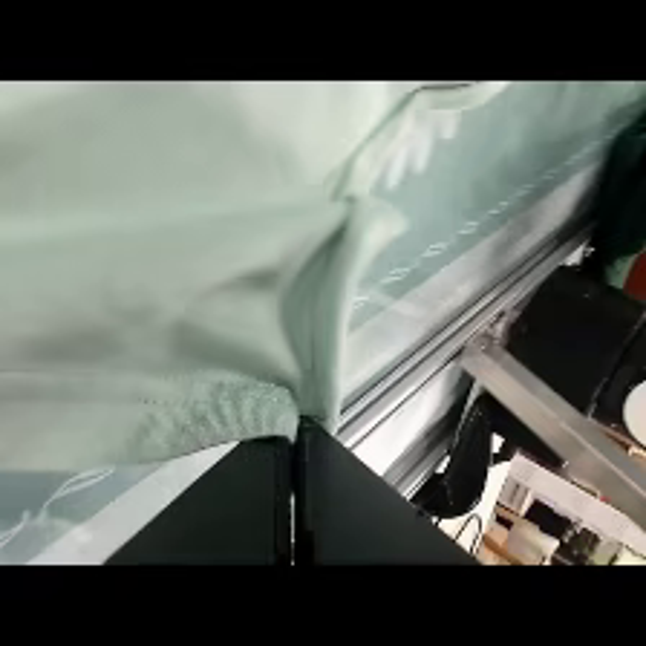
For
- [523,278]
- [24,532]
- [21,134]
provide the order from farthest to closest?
[523,278]
[24,532]
[21,134]

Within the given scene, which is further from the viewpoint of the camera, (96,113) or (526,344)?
(526,344)

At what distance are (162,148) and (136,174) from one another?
0.40 inches

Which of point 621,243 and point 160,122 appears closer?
point 160,122

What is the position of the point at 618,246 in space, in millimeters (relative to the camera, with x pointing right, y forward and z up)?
(259, 564, 72)

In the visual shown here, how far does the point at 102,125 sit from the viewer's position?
6.47 inches

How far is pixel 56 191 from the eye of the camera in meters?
0.164

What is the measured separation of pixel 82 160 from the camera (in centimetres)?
16.5

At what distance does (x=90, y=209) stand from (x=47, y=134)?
2.3 centimetres

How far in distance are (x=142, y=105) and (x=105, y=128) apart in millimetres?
12

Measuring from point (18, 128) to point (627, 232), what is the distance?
20.49 inches

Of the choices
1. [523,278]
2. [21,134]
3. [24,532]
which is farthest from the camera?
[523,278]

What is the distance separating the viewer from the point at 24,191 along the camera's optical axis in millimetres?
157

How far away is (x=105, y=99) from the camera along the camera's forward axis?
0.530 ft

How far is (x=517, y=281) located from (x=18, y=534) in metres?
0.381

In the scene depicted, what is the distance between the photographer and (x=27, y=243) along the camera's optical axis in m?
0.164

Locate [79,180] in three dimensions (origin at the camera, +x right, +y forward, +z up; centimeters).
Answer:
(-5.3, 16.7, 3.7)

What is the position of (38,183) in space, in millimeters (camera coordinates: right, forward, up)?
(-60, 159, 35)

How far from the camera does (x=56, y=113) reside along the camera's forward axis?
154 mm

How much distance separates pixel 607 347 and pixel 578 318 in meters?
0.030

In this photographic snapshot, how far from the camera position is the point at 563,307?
0.508 metres

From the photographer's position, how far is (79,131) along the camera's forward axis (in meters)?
0.160
